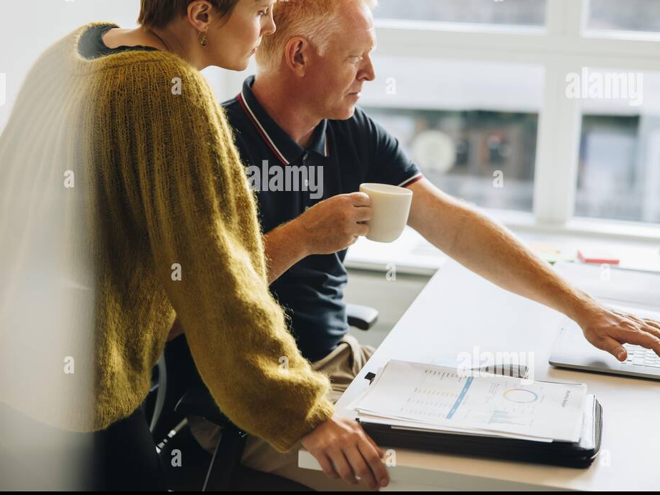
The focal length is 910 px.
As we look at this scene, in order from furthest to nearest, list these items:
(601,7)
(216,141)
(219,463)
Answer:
(601,7) > (219,463) > (216,141)

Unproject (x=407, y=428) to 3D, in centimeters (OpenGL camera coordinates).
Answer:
(10, -24, -119)

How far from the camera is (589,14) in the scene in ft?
8.92

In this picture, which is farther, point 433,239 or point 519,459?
point 433,239

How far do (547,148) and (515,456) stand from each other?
1771mm

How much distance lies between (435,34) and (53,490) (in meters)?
1.97

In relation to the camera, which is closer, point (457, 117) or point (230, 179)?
point (230, 179)

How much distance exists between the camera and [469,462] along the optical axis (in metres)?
1.17

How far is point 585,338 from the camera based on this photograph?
162 cm

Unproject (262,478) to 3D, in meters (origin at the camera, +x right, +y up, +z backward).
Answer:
(-0.11, -0.38, -1.51)

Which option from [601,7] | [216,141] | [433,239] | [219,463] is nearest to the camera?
[216,141]

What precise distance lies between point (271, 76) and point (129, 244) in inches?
30.3

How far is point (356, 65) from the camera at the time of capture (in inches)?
70.6

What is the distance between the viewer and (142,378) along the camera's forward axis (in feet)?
3.95

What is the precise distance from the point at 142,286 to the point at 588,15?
2.00 m

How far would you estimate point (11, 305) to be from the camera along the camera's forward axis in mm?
1145

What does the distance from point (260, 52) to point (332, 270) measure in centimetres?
47

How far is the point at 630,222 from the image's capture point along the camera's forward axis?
9.42 feet

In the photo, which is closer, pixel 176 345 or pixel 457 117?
pixel 176 345

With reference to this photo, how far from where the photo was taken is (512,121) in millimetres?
2863

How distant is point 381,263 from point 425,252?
15 cm

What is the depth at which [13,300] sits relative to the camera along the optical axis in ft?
3.75

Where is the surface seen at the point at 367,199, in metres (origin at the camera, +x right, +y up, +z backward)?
(0.06, 0.08, -1.48)
